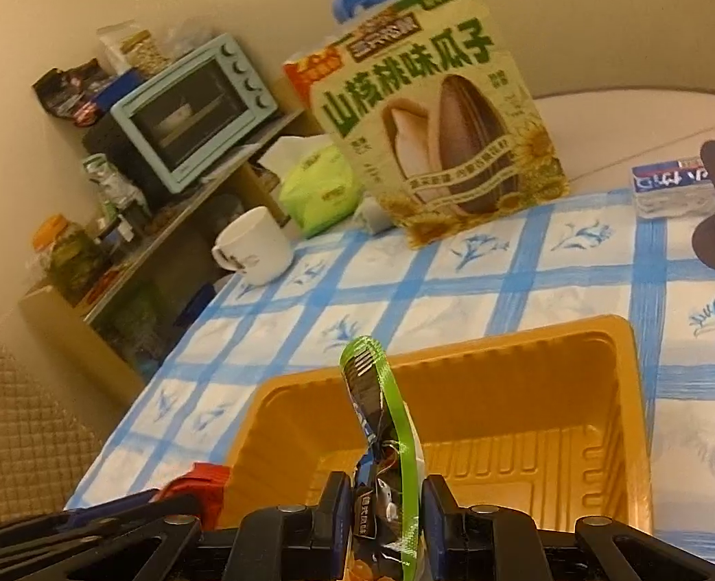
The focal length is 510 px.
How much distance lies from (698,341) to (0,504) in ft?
4.318

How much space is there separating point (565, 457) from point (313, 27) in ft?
4.245

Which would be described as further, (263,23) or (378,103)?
(263,23)

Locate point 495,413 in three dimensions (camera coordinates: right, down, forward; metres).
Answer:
(0.089, 0.078, 0.315)

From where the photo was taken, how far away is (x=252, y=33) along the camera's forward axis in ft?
4.389

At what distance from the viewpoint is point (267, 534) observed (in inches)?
3.15

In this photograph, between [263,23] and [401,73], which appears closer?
[401,73]

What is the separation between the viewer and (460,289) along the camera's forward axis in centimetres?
47.0

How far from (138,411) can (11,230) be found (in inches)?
36.08

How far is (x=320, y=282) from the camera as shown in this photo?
0.607 meters

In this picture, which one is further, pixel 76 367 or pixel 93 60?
pixel 93 60

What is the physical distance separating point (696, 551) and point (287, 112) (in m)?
1.500

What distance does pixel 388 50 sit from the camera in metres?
0.436

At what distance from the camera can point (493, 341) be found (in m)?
0.300

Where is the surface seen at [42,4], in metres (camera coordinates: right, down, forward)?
(-0.991, -0.943, 1.211)

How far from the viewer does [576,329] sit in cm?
27.2

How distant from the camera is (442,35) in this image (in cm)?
41.8
